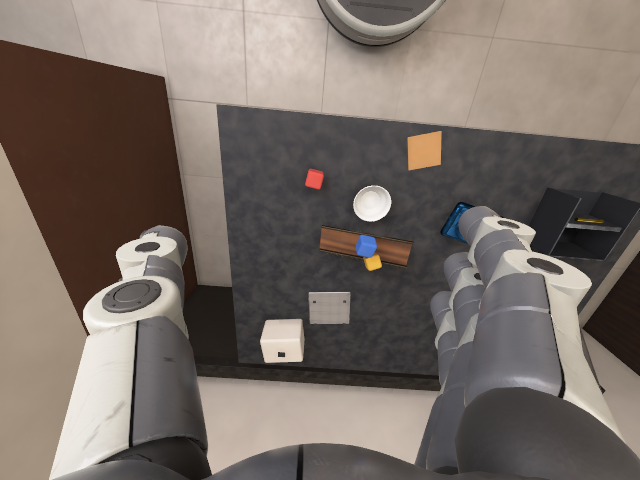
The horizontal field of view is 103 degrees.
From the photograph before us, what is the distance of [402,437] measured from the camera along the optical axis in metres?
1.245

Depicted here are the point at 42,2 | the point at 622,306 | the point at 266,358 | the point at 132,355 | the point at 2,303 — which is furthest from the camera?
the point at 622,306

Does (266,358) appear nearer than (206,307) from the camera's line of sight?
Yes

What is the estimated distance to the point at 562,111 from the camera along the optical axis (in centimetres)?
136.7

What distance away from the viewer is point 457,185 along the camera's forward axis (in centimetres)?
82.7

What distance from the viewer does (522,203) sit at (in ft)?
2.798

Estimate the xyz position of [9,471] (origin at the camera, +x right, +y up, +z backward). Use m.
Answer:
(-0.905, -0.675, -0.740)

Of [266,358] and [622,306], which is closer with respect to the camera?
[266,358]

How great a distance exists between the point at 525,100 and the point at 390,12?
0.902 m

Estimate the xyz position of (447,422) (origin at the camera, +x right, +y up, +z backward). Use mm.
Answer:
(35, -51, -70)

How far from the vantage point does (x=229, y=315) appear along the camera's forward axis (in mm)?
1650

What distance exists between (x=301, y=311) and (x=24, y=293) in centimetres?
86.5

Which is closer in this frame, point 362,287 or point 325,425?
point 362,287

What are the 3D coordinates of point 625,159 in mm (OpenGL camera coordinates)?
(947, 249, -787)

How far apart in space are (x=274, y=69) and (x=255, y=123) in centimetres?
75.6

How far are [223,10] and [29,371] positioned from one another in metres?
1.594

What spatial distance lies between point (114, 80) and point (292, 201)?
2.902ft

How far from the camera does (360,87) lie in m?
1.325

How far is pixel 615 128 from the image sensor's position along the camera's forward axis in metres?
1.403

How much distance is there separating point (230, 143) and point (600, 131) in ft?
6.436

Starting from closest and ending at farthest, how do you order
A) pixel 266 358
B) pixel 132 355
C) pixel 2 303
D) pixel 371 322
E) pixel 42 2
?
pixel 132 355 < pixel 2 303 < pixel 266 358 < pixel 371 322 < pixel 42 2

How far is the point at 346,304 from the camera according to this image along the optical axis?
1.043m

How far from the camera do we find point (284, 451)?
0.114 ft
